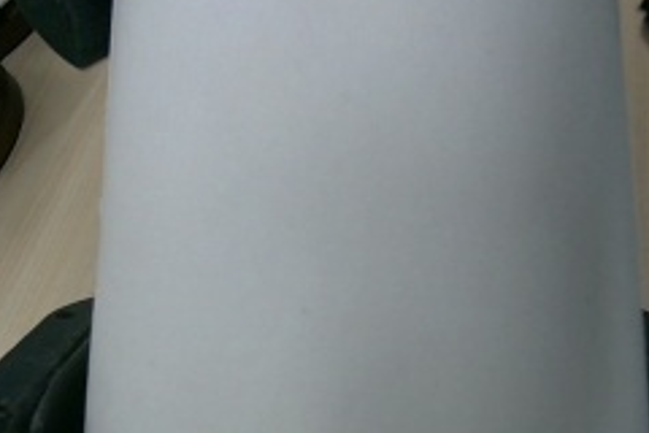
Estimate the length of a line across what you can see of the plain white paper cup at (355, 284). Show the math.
Real span ≈ 5.6 cm
Edges: (98, 284), (636, 284)
Span in pixels = 636 − 98 = 538 px
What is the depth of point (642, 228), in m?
0.153
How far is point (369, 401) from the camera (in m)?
0.049
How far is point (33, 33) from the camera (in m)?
0.296
